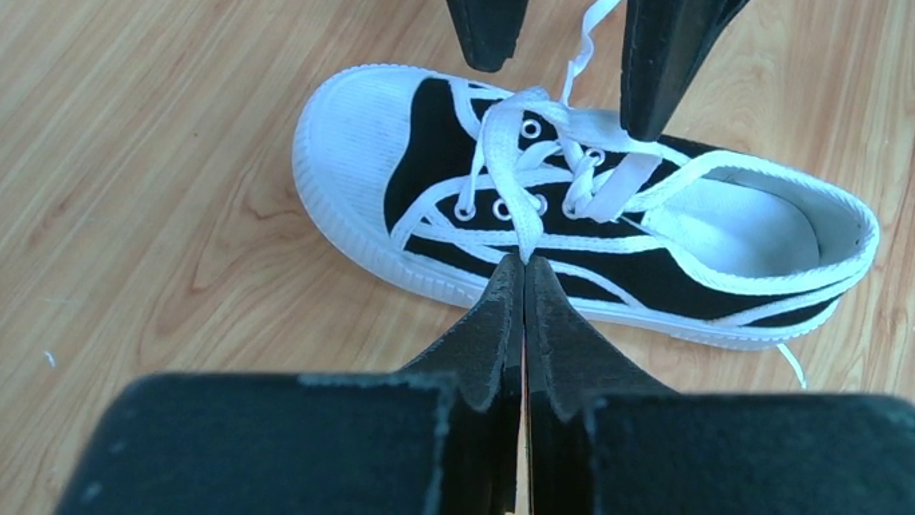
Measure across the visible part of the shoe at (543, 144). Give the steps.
Physical size ≈ 21.5 cm
Opposite edges: (306, 107), (847, 193)
Size in the image = sqrt((847 - 306)^2 + (193 - 107)^2) = 548 px
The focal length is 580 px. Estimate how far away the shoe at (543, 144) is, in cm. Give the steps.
Depth = focal length * physical size / size in the image = 580 * 21.5 / 548 = 22.8 cm
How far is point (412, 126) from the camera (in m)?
0.24
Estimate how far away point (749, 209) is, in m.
0.26
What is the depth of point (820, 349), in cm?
28.9
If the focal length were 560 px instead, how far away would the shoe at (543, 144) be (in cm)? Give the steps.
Depth = focal length * physical size / size in the image = 560 * 21.5 / 548 = 22.0 cm
